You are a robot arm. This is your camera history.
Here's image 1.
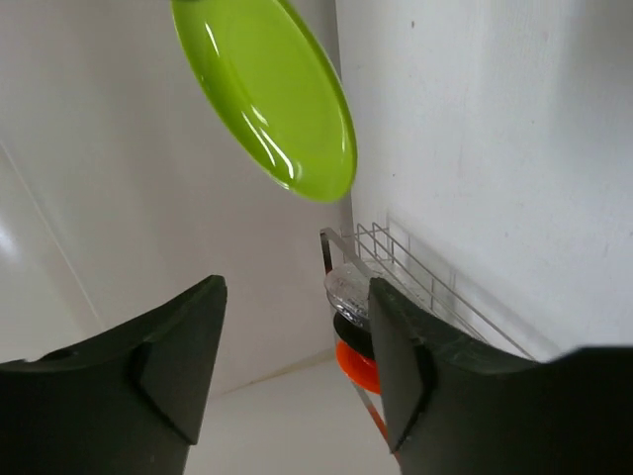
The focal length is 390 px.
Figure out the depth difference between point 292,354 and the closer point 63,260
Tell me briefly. The additional distance from the camera to point 292,354, beyond point 63,260, is 29.2 cm.
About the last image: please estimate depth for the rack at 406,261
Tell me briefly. From where the picture was taken, the rack at 406,261 is about 62.1 cm away.
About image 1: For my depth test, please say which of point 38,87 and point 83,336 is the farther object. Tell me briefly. Measured from the camera, the farther of point 38,87 and point 83,336 is point 83,336.
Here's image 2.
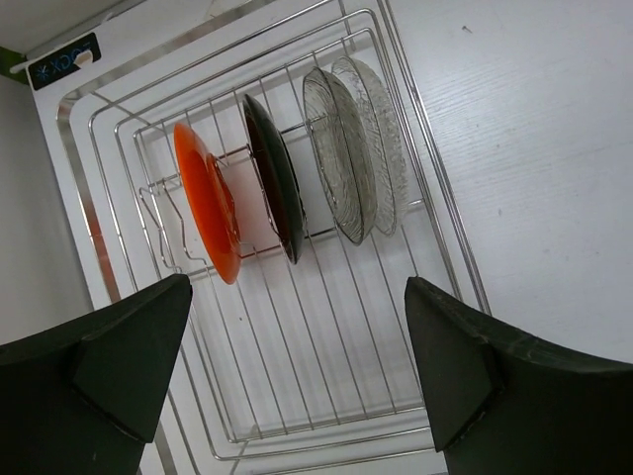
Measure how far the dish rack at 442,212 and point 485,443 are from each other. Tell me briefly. Measured in 3D, the distance from the dish rack at 442,212 to point 485,443 is 32.4 cm.
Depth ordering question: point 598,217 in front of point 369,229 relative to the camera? Nope
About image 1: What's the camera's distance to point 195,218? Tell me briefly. The camera is separated from point 195,218 by 70.4 cm.
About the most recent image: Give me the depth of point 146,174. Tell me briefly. Point 146,174 appears at a camera distance of 45.4 cm.
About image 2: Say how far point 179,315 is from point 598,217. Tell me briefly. Point 179,315 and point 598,217 sit about 37.7 cm from each other.
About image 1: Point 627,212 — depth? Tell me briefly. Along the camera's viewing axis, point 627,212 is 26.8 cm out.
